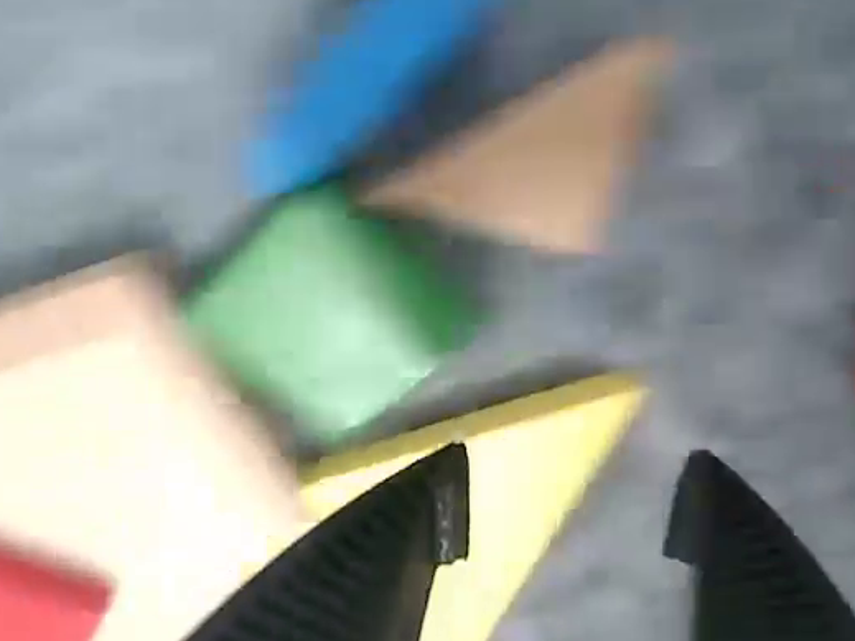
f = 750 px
Operator: If someone meant to list the green block at (327, 317) and the yellow triangle at (539, 449) from left to right but mistakenly went right to left, which would they name first, the yellow triangle at (539, 449) or the green block at (327, 317)? Return JSON.
Robot: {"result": "the yellow triangle"}
Operator: From which side of the photo should a sideways-moving cover start so that the green block at (327, 317) stays visible longer than the tan triangle at (531, 177), left or right? Return JSON.
Robot: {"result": "right"}
Operator: Suppose the image is mirrored top-to-bottom; is the yellow triangle at (539, 449) then positioned lower in it than the green block at (327, 317)? Return JSON.
Robot: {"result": "no"}
